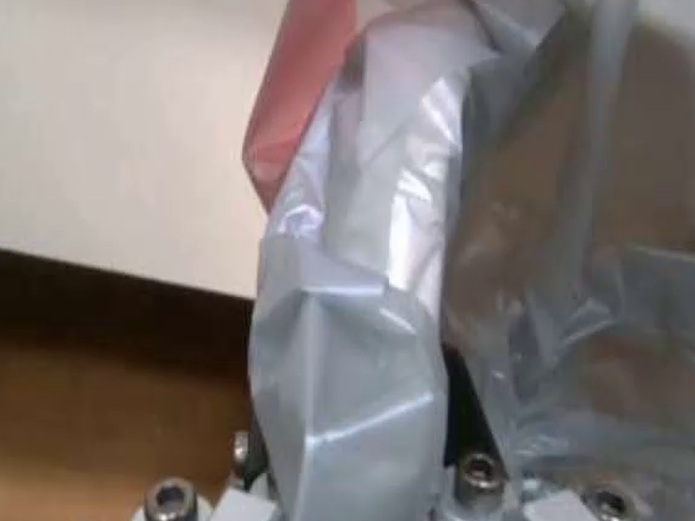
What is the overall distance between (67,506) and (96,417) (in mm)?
80

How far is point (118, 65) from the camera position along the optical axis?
0.241 m

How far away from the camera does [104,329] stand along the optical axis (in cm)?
60.5

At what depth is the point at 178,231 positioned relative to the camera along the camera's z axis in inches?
10.89

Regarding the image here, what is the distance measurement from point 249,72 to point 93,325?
1.420 ft

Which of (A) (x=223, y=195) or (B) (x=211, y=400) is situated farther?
(B) (x=211, y=400)

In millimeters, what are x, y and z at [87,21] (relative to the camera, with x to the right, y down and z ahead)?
(-102, -70, 233)

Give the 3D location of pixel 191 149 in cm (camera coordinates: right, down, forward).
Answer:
(-6.8, -3.6, 26.1)

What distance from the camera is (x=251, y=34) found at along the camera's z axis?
0.245m

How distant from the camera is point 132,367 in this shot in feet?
1.910

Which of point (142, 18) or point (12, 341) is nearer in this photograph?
point (142, 18)

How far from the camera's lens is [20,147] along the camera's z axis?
248 millimetres

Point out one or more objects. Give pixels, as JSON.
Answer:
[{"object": "grey film", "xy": [351, 377]}]

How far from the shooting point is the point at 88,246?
0.271 meters

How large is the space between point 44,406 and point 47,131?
1.103 ft

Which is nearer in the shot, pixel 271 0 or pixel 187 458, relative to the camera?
pixel 271 0

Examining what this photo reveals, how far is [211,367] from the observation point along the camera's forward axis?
0.616 meters

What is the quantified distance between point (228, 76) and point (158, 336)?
16.55 inches
